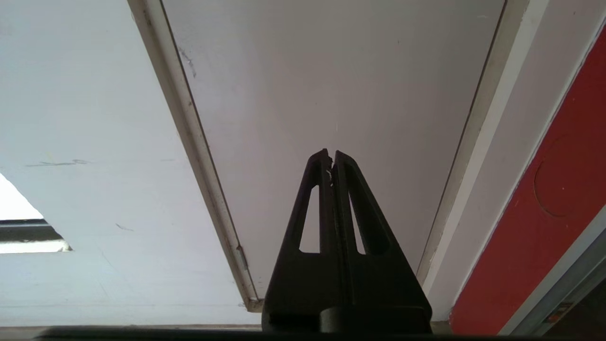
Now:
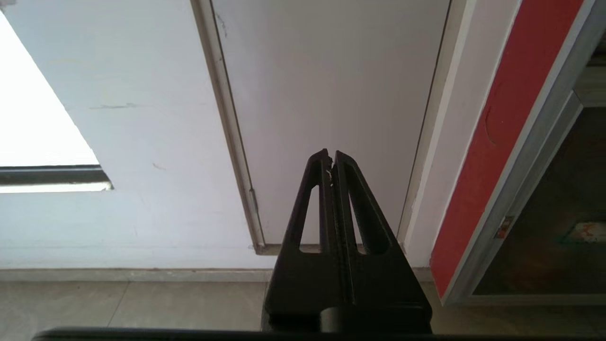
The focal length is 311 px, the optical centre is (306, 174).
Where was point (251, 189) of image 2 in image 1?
[238, 247]
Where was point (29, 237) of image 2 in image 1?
out of view
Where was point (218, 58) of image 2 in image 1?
[188, 104]
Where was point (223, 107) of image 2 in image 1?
[197, 161]
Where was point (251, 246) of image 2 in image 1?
[241, 304]
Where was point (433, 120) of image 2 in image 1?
[462, 171]
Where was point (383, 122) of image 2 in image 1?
[399, 175]
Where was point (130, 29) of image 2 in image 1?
[64, 72]
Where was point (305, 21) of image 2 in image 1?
[299, 57]
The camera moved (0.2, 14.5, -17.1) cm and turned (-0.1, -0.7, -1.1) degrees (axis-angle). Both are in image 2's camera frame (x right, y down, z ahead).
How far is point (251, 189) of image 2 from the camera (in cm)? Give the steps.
Match in image 1: (238, 247)
Lens distortion: small
With the camera's turn undone = (238, 247) rotated by (0.1, 0.7, 1.1) degrees = (241, 245)
Parallax in y = 245 - 189 = 56 px
Pixels from centre = 245 - 174 = 71 px
Depth = (focal length * move down - pixels from centre * move ahead) / parallax = (311 * 14.5 - 71 * (-17.1)) / 56 = (4509.5 - (-1214.1)) / 56 = 5723.6 / 56 = 102.2 cm
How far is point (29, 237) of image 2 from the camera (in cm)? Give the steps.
Match in image 1: out of view, so can't triangulate
Depth ~ 124.1 cm
